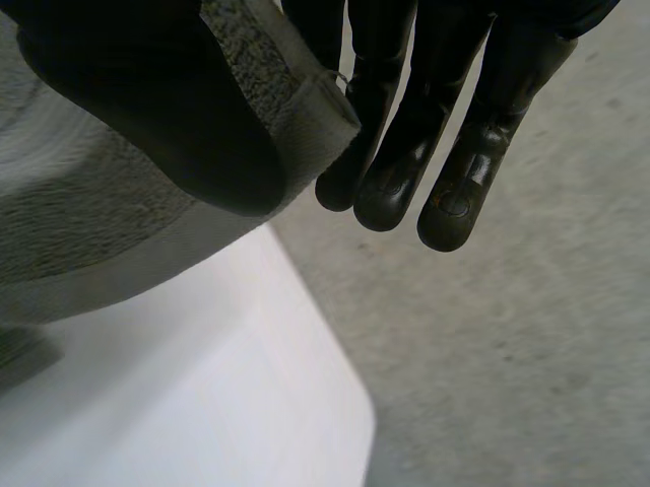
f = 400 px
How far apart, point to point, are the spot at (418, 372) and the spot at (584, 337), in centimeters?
about 22.2cm

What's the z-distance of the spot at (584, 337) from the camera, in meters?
about 0.510m

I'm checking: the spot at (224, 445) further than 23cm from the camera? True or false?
true

